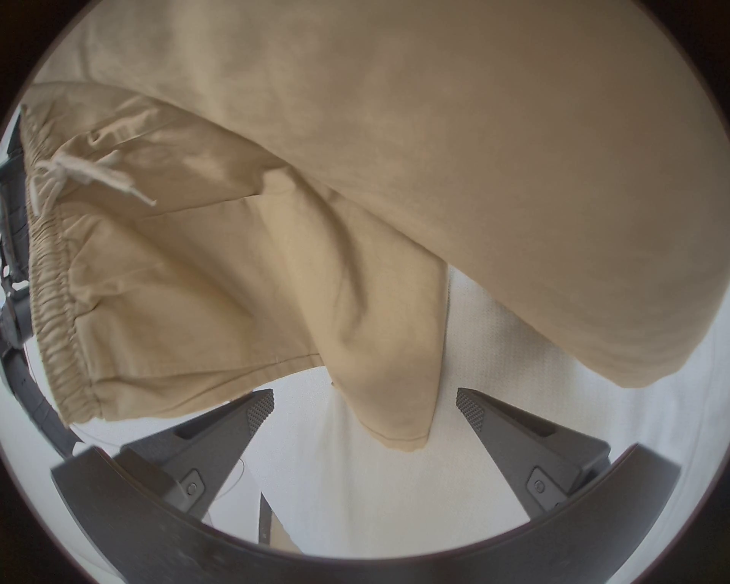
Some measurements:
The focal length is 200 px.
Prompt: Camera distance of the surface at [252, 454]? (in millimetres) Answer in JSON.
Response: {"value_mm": 286}

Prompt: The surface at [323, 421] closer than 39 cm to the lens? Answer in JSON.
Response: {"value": true}

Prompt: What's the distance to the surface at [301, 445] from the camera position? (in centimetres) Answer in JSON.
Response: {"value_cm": 20.4}

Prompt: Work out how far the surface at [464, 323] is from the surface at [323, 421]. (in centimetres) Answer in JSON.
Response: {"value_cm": 17.9}

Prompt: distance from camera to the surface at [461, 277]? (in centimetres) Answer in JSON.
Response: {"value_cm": 14.4}

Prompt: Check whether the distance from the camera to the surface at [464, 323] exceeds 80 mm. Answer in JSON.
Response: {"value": true}

